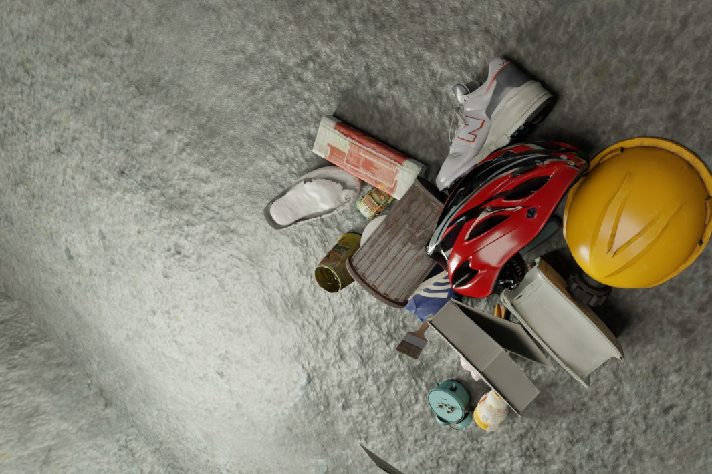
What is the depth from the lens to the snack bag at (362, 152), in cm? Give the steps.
Edges: (317, 131), (413, 182)
Physical size across the view ≈ 19.9 cm
Apparent size = √((413 − 317)² + (182 − 131)²) = 109 px
Focal length ≈ 610 px
Depth = focal length × physical size / apparent size = 610 × 19.9 / 109 = 111.4 cm
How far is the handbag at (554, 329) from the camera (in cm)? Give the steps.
Edges: (534, 264), (622, 359)
Physical size across the view ≈ 21.0 cm
Apparent size = √((622 − 534)² + (359 − 264)²) = 129 px
Depth = focal length × physical size / apparent size = 610 × 21.0 / 129 = 99.3 cm
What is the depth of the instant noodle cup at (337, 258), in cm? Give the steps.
Edges: (360, 234), (319, 286)
Physical size across the view ≈ 13.6 cm
Apparent size = √((360 − 319)² + (286 − 234)²) = 66 px
Depth = focal length × physical size / apparent size = 610 × 13.6 / 66 = 125.7 cm
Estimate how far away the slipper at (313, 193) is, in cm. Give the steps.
Edges: (268, 224), (360, 179)
Physical size across the view ≈ 20.4 cm
Apparent size = √((360 − 268)² + (224 − 179)²) = 102 px
Depth = focal length × physical size / apparent size = 610 × 20.4 / 102 = 122.0 cm
